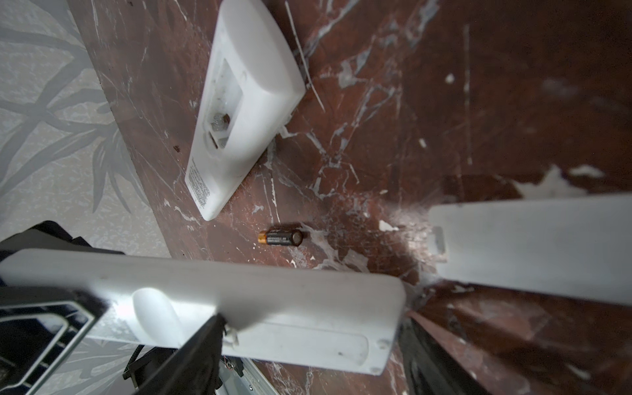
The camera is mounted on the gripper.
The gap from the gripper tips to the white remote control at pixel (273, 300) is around 0.02 m.
